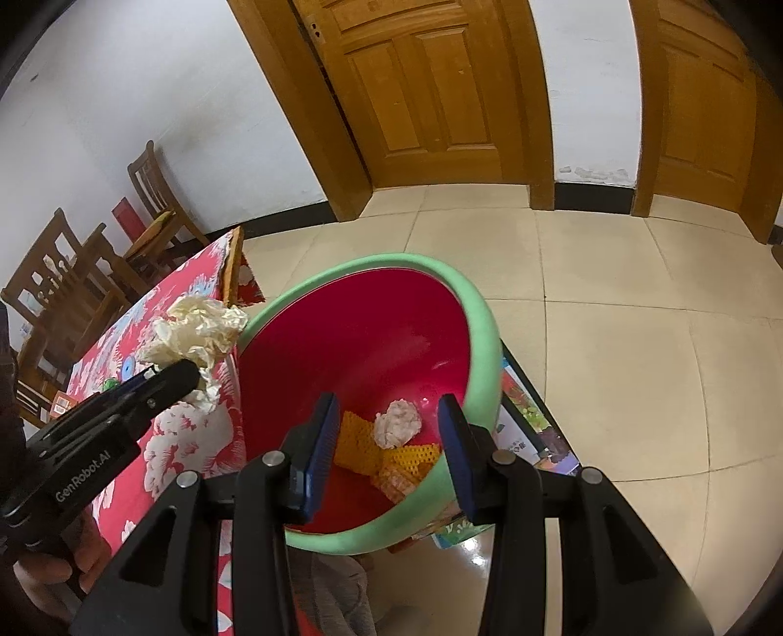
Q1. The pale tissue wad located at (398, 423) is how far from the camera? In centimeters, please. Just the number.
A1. 38.4

